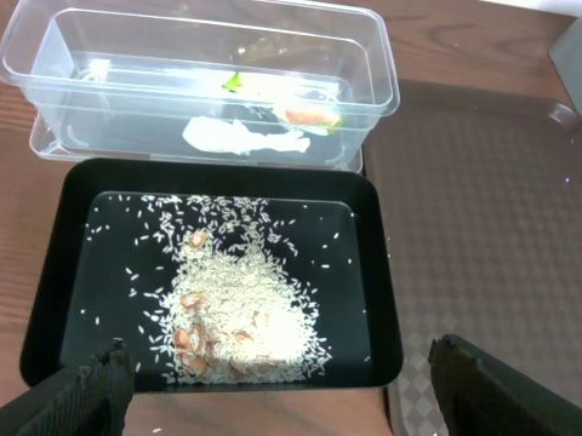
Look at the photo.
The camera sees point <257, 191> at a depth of 38 cm.
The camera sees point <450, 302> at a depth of 37 cm.
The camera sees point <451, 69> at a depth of 53 cm.
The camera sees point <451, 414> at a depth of 8 cm.
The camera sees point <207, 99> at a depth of 31 cm.
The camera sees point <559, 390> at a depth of 35 cm.
